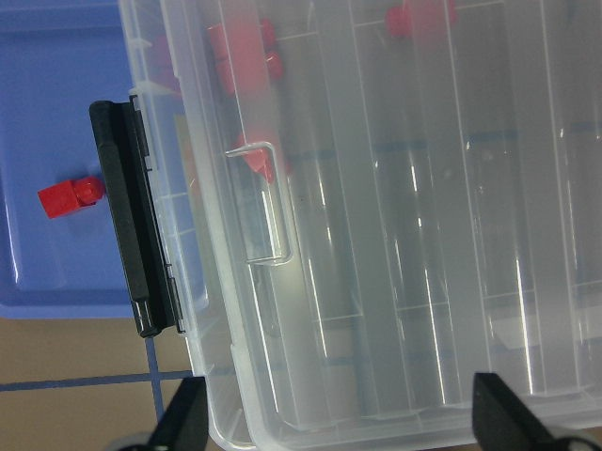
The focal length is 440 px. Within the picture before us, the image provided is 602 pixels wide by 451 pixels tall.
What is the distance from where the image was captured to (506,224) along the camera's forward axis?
463 mm

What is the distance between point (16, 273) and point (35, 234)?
0.168 ft

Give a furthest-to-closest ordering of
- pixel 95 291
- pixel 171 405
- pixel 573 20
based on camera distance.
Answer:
pixel 95 291
pixel 573 20
pixel 171 405

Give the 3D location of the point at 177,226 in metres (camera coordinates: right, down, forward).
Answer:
(-0.091, 0.000, 0.314)

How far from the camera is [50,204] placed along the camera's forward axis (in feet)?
1.471

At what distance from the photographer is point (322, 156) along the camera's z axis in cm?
46.2

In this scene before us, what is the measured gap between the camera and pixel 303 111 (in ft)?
1.494

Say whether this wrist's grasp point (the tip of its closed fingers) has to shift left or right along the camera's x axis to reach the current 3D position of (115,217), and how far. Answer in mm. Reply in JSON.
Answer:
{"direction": "left", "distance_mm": 149}

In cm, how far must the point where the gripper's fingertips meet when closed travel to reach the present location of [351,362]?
34.9

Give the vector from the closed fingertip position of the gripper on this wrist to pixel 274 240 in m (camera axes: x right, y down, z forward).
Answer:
(-0.044, -0.043, 0.315)

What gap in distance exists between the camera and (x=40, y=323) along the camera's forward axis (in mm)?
501

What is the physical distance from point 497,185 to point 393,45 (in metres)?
0.181

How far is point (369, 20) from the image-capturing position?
17.27 inches

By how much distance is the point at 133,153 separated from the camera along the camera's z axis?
1.032 feet

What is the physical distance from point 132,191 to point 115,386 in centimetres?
30.4

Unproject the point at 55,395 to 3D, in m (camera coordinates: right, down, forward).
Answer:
(-0.294, 0.199, 0.514)

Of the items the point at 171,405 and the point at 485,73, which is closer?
the point at 171,405

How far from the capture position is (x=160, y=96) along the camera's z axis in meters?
0.309

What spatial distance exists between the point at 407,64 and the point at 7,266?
19.18 inches

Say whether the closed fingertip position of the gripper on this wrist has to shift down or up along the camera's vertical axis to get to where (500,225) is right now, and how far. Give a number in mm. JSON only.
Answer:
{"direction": "up", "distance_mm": 60}

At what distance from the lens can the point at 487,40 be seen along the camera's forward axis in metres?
0.437

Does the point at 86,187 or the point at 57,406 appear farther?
the point at 57,406

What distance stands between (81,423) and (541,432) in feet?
1.812

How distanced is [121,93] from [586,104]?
0.480m

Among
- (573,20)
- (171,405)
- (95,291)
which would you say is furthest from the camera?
(95,291)

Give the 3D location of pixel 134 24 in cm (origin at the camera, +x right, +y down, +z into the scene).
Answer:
(-11.4, -13.7, 29.4)

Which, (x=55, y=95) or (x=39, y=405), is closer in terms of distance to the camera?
(x=55, y=95)
